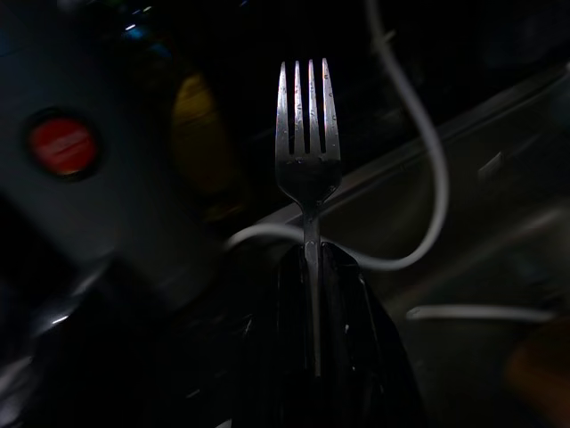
[request] At what distance from the camera does the surface at [416, 322] appear in mm? Roughly is fine.
[reply] 464 mm
[request] At what distance from the camera does the surface at [126, 144] appear in mm? Roughly is fine.
[reply] 259 mm
[request] At what distance from the camera does the surface at [99, 201] appear in mm? Roughly is fine.
[reply] 255 mm
[request] At what distance from the camera does the surface at [358, 204] appear in mm? Roughly is fine.
[reply] 433 mm
[request] At what distance from the camera does the surface at [481, 191] appear in mm? Roughly is fine.
[reply] 479 mm
[request] At what distance from the camera does the surface at [205, 168] appear in mm? Roughly is fine.
[reply] 416 mm
[request] In this picture, how far from the camera is the surface at [540, 413] in mm? Roughly is fine.
[reply] 343 mm
[request] Can you estimate how far the surface at [481, 191] is from the surface at [416, 322] in mm? Roughly is fine.
[reply] 199 mm
